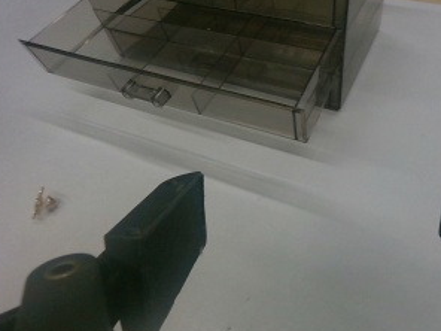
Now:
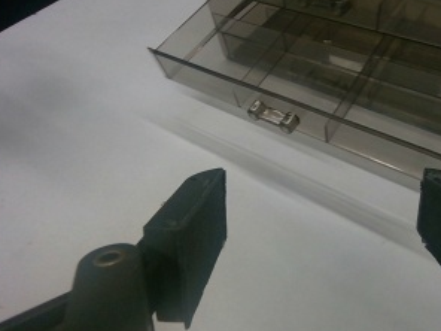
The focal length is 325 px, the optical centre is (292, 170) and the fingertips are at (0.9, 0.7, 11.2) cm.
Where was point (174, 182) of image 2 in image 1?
[61, 172]
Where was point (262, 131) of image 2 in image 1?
[151, 117]
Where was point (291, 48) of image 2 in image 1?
[173, 37]
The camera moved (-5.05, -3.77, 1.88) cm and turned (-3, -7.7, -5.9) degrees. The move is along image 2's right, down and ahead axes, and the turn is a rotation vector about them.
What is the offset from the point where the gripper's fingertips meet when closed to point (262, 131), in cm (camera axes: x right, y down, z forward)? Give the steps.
Same point in image 1: (151, 117)
Lens distortion: small
With the camera's turn undone = (151, 117) rotated by (3, 7.7, 5.9) degrees = (206, 91)
Parallax in x = 206 - 262 = -56 px
Pixels from centre = 206 - 292 = -86 px
Depth = (focal length · move right - pixels from centre · move ahead) / parallax = (325 · (-5.05) - (-86) · 1.88) / (-56) = (-1641.25 - (-161.68)) / (-56) = -1479.57 / (-56) = 26.4 cm
Right of the camera = (x - centre x) · depth / focal length = (262 - 292) · 26.4 / 325 = -2.4 cm
Down from the camera = (y - centre y) · depth / focal length = (131 - 170) · 26.4 / 325 = -3.2 cm
From the fingertips = (right, down, depth) - fingertips = (-2.4, -3.2, 26.4) - (0.9, 0.7, 11.2) = (-3.3, -3.9, 15.2) cm
Is that point where the fingertips would close? no
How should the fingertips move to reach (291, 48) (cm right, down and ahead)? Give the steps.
Same point in image 1: (173, 37)
Lens distortion: small
With the camera's turn undone = (173, 37) rotated by (3, 7.7, 5.9) degrees = (233, 13)
Parallax in x = 233 - 291 = -58 px
Pixels from centre = 233 - 292 = -59 px
Depth = (focal length · move right - pixels from centre · move ahead) / parallax = (325 · (-5.05) - (-59) · 1.88) / (-58) = (-1641.25 - (-110.92)) / (-58) = -1530.33 / (-58) = 26.4 cm
Right of the camera = (x - centre x) · depth / focal length = (291 - 292) · 26.4 / 325 = -0.1 cm
Down from the camera = (y - centre y) · depth / focal length = (48 - 170) · 26.4 / 325 = -9.9 cm
From the fingertips = (right, down, depth) - fingertips = (-0.1, -9.9, 26.4) - (0.9, 0.7, 11.2) = (-1.0, -10.6, 15.2) cm
Is that point where the fingertips would close? no
